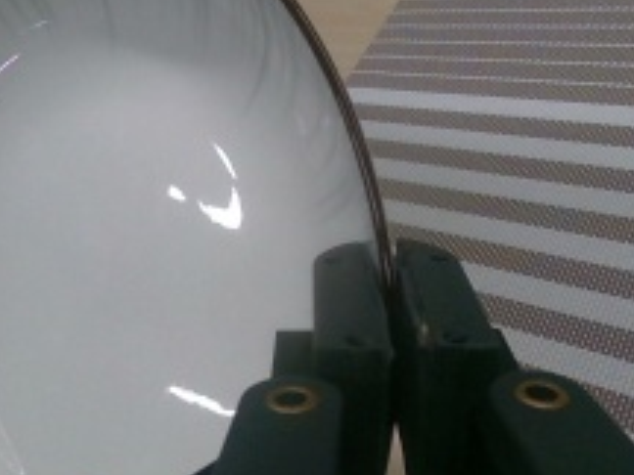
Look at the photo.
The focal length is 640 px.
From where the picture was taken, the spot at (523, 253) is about 24.8 cm away.
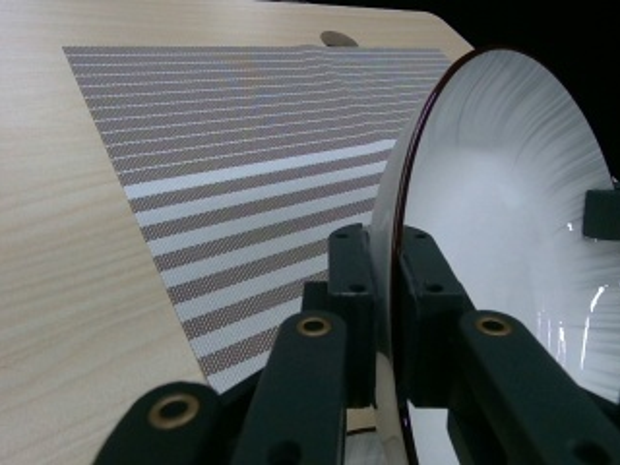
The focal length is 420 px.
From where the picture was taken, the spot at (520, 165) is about 17.5 cm away.
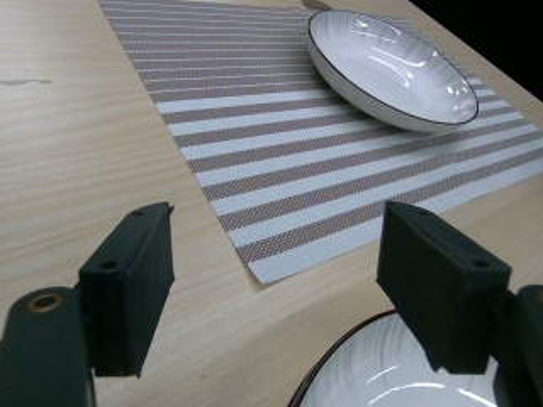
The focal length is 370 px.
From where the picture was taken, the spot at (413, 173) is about 31.3 cm away.
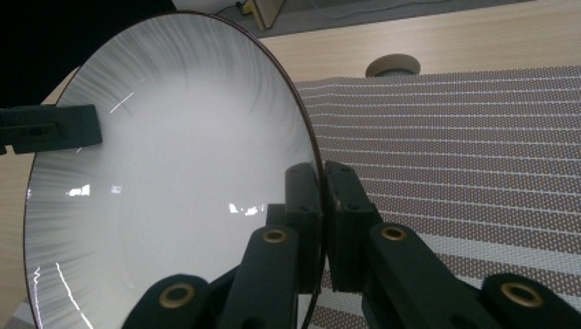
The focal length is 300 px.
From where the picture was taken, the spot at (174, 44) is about 15.7 cm away.
